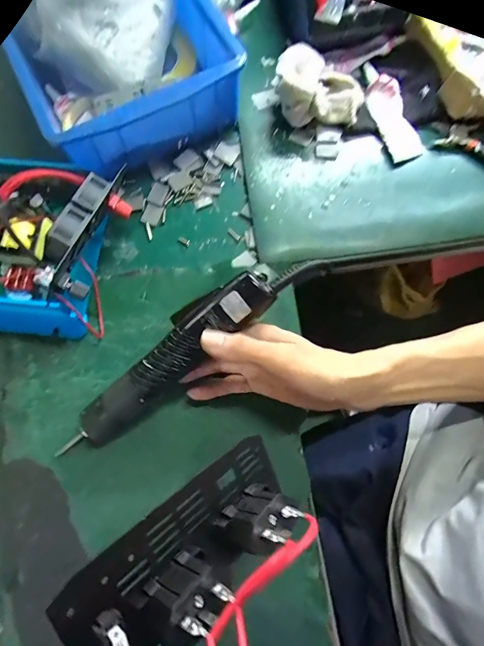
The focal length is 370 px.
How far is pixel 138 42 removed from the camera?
36.9 cm

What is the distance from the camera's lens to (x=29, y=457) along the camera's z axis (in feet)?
1.117

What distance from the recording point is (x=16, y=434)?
345 millimetres

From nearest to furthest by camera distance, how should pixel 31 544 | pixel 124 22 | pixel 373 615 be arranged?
pixel 31 544
pixel 124 22
pixel 373 615

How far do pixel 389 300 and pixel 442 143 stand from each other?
2.047 feet

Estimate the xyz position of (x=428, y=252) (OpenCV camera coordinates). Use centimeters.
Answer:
(20.1, -7.6, 40.1)

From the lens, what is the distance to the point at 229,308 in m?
0.292

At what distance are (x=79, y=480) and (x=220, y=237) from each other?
26.9 centimetres

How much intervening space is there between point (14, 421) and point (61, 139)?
0.843 ft

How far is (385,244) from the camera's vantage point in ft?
1.458

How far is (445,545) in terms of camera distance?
0.357 meters

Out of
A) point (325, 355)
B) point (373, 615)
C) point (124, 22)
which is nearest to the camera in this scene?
point (325, 355)

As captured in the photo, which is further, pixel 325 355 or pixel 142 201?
pixel 142 201

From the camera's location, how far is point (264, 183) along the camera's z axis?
1.303ft

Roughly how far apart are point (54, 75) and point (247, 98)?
20.9 cm

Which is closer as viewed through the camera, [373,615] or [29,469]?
[29,469]

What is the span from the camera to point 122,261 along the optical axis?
1.277 ft

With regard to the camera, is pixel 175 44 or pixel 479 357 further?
pixel 175 44

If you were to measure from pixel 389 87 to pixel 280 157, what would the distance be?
0.132 m

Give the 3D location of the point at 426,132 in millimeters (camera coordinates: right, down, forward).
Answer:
(198, -204, 399)

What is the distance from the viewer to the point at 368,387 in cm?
29.3

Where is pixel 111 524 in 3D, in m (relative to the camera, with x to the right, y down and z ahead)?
(-0.114, 0.175, 0.325)

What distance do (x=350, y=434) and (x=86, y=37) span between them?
0.507 metres
